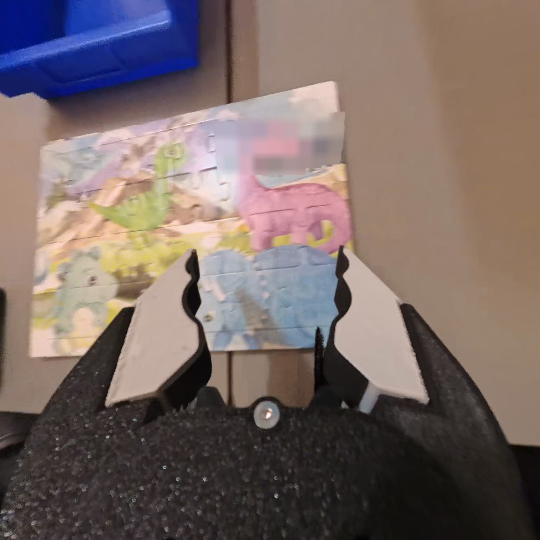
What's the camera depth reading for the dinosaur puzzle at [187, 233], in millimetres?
200

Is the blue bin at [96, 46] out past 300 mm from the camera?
No

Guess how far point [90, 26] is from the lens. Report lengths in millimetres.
251

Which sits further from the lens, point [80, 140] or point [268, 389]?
point [80, 140]

